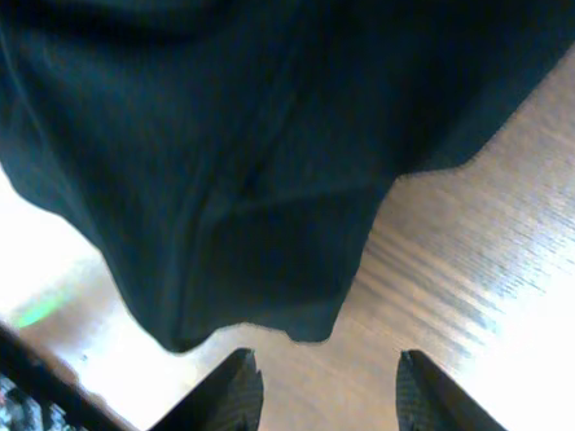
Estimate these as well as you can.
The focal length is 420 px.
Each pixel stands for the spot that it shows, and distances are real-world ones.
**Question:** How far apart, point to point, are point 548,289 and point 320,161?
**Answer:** around 10.4 cm

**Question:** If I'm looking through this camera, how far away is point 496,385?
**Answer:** around 18.7 cm

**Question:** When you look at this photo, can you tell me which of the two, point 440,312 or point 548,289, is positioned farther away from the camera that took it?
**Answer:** point 440,312

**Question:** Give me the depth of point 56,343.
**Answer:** around 42.5 cm

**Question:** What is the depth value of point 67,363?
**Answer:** around 43.0 cm

